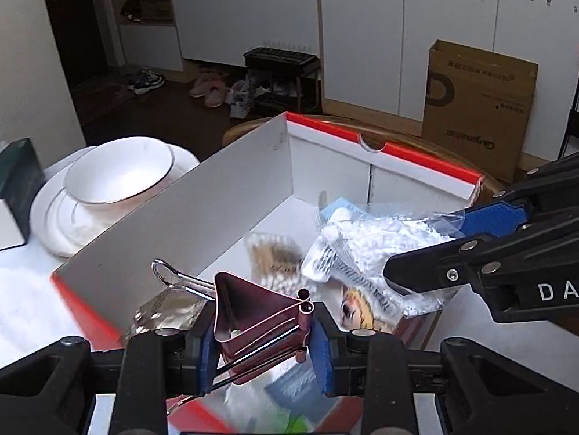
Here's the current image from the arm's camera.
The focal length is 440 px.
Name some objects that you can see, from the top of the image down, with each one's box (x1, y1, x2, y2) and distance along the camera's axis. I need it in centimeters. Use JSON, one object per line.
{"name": "brown cardboard box", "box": [422, 41, 538, 180], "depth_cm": 154.0}
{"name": "black metal rack", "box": [244, 47, 321, 115], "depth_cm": 202.2}
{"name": "white bowl", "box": [65, 137, 175, 208], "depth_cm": 44.9}
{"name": "white plate", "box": [48, 145, 200, 247], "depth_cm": 44.5}
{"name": "white plate", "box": [30, 165, 82, 258], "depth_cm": 42.9}

